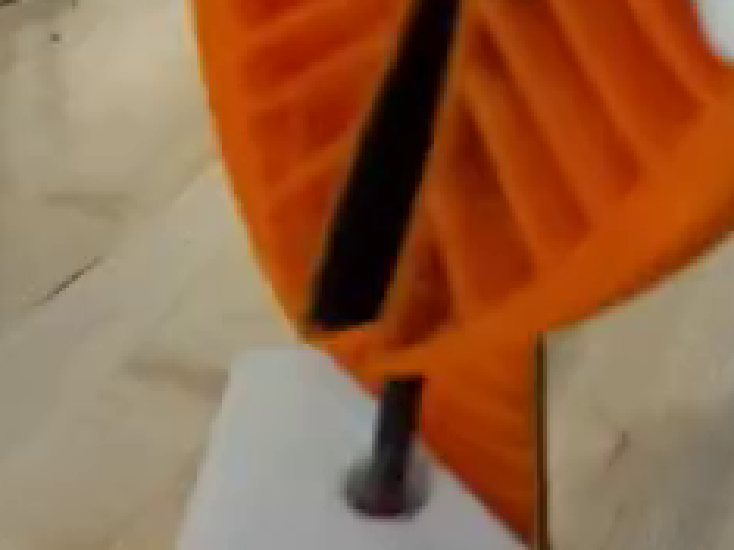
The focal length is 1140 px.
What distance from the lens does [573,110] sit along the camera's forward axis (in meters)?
0.126

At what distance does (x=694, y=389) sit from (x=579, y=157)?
0.286 meters

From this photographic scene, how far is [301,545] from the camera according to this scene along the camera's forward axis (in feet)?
0.345

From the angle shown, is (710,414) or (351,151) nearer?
(351,151)

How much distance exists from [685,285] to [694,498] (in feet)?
0.342

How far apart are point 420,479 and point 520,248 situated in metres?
0.034

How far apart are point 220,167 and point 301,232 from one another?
0.353 metres

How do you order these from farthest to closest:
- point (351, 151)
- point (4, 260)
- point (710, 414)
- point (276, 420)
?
point (4, 260) → point (710, 414) → point (351, 151) → point (276, 420)

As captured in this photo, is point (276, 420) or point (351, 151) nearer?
point (276, 420)

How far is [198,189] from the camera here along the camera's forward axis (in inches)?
19.15

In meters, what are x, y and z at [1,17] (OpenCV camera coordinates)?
(-0.183, -0.132, 0.605)

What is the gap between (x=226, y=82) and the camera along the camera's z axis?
15.4 centimetres

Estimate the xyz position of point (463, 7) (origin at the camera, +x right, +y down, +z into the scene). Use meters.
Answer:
(0.011, -0.031, 0.132)

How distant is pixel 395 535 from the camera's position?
0.107 meters

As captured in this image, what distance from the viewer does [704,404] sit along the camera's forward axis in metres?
0.384

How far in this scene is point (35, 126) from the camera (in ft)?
1.719

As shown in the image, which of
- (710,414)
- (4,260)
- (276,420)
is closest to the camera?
(276,420)

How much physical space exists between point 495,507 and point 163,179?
393 mm

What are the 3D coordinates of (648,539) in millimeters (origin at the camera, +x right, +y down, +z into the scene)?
(86, 80, 343)

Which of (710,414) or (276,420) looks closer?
(276,420)

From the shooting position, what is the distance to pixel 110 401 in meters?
0.395

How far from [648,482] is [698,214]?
25.8cm

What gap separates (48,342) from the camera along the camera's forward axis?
0.418 meters
